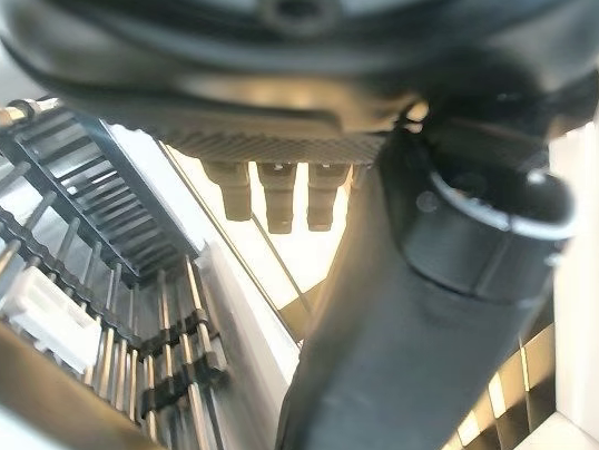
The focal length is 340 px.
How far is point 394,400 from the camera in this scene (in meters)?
0.065

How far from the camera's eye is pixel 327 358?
0.067 meters

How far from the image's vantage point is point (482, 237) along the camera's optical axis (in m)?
0.048

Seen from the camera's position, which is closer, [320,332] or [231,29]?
[231,29]

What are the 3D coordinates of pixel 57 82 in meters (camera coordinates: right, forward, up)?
(-0.038, 0.057, 0.022)

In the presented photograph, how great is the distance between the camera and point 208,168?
4.21 inches

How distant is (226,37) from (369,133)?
0.029 meters

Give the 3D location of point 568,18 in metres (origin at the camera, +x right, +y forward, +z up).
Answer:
(0.035, 0.045, 0.027)

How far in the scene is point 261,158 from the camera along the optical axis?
0.086m

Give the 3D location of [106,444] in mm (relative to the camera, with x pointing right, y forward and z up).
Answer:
(-51, 87, -58)

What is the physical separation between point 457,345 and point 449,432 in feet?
0.085

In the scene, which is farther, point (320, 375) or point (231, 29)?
point (320, 375)

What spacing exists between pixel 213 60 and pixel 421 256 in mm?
42

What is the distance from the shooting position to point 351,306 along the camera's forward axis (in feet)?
0.201

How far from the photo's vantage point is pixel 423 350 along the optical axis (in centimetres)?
5.9

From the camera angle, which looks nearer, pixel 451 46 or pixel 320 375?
pixel 451 46

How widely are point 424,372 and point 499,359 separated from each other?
0.014 meters

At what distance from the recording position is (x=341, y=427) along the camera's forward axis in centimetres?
7.1

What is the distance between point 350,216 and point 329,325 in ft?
0.073

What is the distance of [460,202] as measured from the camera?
4.8 centimetres

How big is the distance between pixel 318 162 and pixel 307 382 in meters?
0.053
